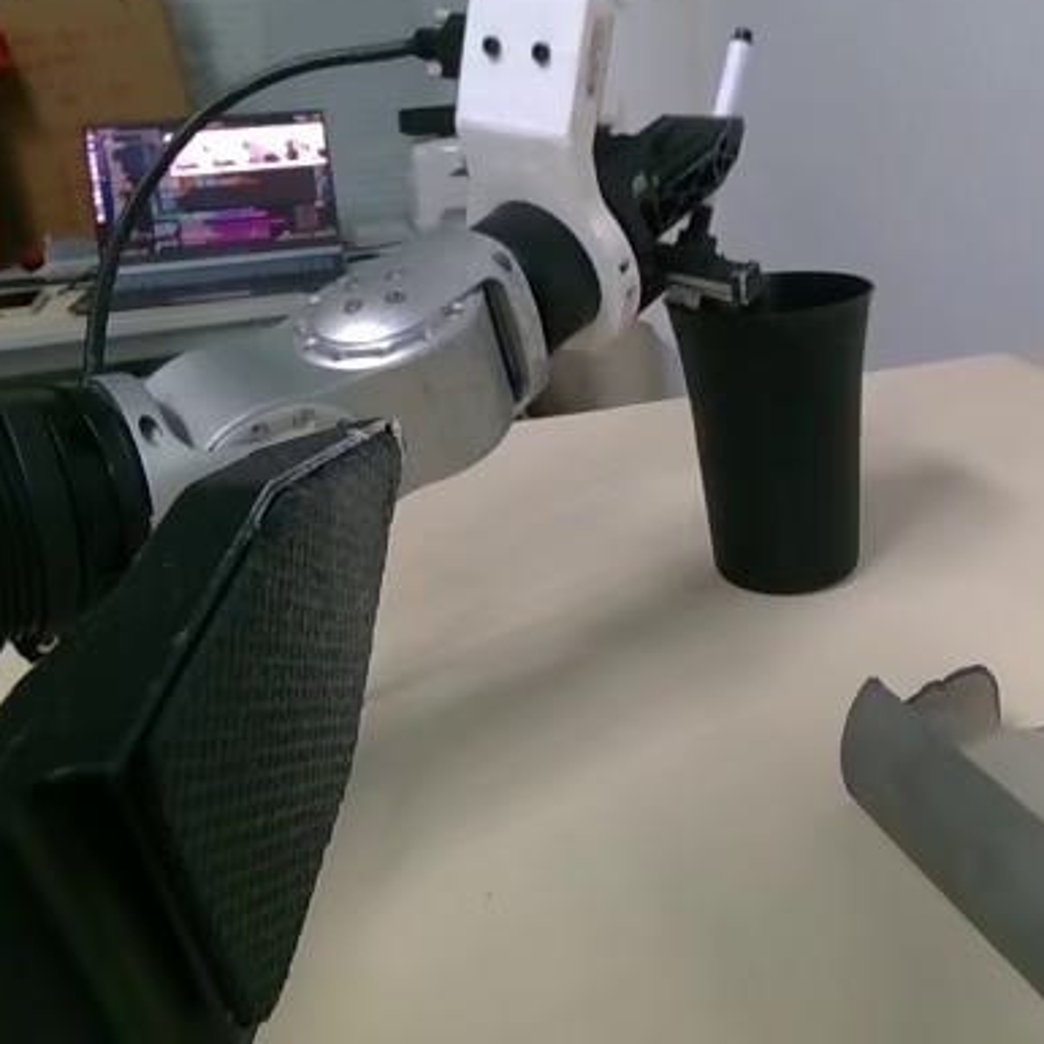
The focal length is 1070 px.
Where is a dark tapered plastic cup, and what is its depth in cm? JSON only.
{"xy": [766, 473], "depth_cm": 40.7}
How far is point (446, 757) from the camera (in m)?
0.329
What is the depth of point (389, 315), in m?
0.276
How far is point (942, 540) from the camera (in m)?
0.464
